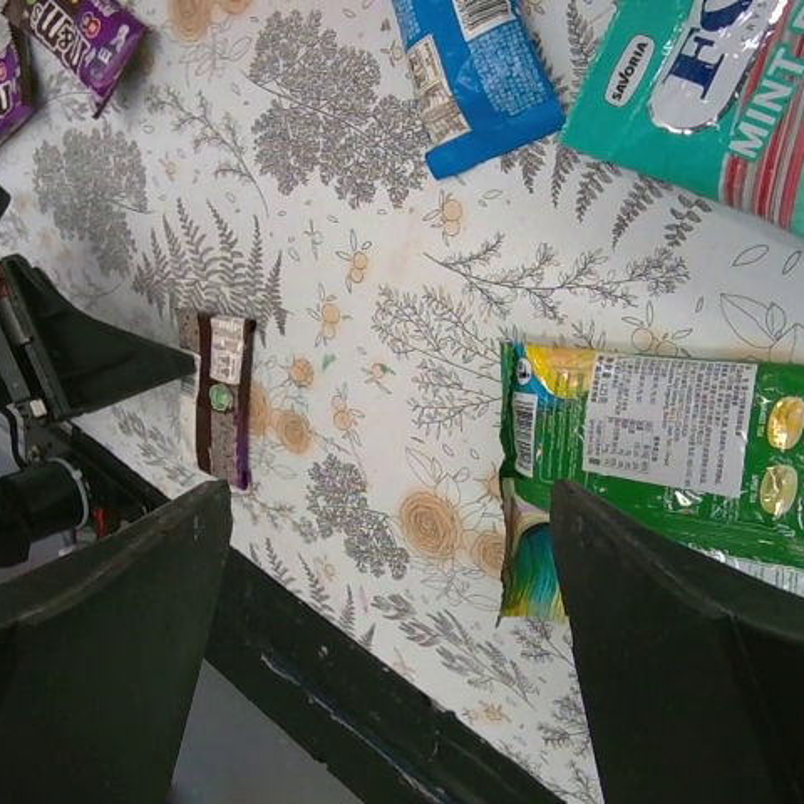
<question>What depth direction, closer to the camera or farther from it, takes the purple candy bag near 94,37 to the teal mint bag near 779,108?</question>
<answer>closer</answer>
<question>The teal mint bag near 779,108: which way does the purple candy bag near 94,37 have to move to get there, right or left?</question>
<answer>right</answer>
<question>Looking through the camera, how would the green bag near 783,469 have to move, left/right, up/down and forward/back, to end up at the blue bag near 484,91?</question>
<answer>10 cm left; 15 cm up; 4 cm forward</answer>
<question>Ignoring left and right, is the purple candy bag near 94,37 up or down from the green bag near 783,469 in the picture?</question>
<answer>up</answer>
